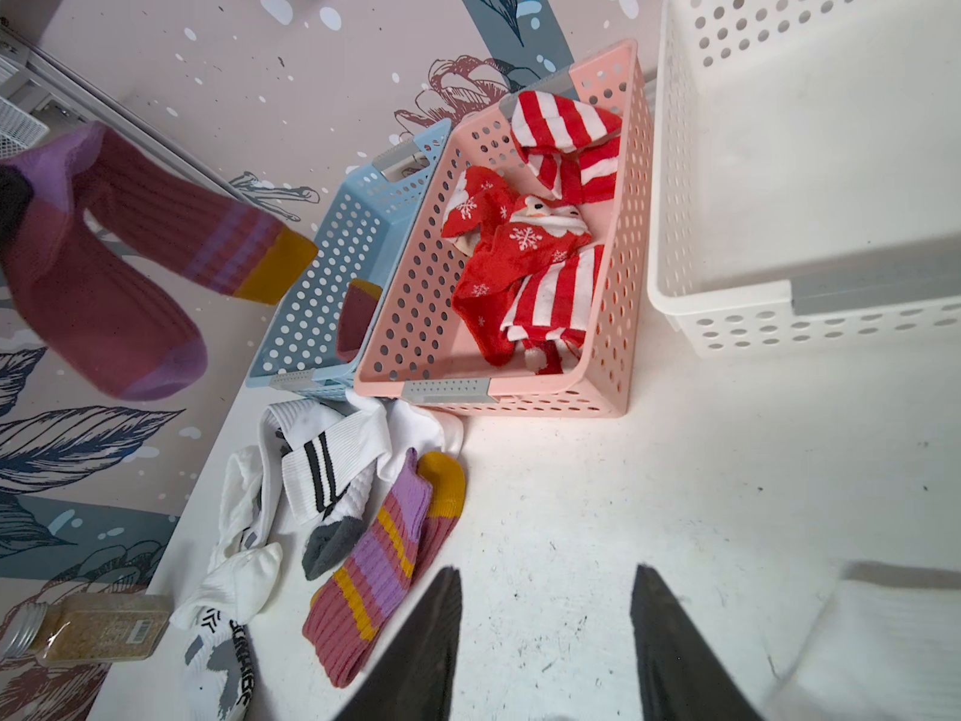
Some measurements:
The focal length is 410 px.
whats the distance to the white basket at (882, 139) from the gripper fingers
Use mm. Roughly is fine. 340 mm
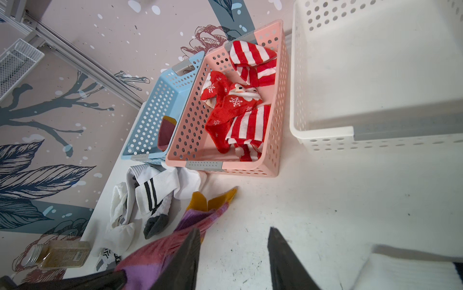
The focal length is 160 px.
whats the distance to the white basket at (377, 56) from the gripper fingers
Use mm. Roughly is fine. 349 mm
